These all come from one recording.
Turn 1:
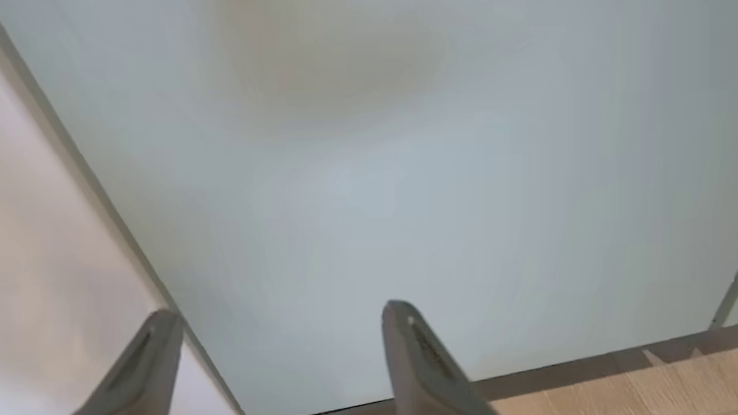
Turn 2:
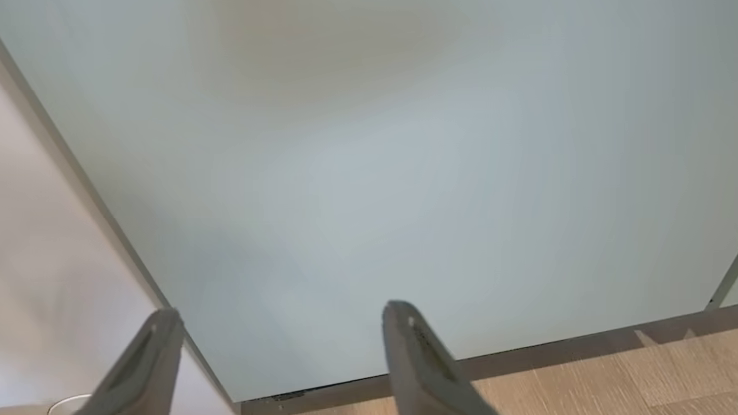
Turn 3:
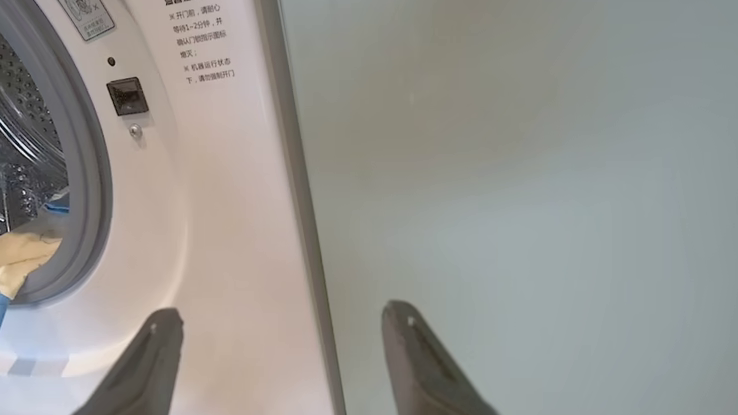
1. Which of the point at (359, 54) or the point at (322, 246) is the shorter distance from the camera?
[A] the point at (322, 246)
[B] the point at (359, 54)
B
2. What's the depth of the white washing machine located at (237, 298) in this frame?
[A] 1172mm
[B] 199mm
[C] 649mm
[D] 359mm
D
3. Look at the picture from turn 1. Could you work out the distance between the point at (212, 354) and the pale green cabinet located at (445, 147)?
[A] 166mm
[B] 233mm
B
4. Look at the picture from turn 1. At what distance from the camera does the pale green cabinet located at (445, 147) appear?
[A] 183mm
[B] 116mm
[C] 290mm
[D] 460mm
C
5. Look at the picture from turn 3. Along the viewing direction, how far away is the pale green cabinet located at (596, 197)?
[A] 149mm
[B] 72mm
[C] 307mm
C
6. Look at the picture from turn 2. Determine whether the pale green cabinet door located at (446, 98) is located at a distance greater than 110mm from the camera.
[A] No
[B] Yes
B
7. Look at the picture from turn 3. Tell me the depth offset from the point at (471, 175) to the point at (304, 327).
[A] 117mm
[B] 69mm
B
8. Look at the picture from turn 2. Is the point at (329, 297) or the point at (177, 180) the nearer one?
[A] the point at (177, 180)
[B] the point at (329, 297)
A
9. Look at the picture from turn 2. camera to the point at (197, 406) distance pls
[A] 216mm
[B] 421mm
B
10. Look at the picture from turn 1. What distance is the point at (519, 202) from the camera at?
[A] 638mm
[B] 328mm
B
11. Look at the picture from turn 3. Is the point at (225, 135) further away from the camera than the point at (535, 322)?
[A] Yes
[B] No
B
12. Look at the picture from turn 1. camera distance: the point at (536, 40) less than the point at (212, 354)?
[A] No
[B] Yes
B
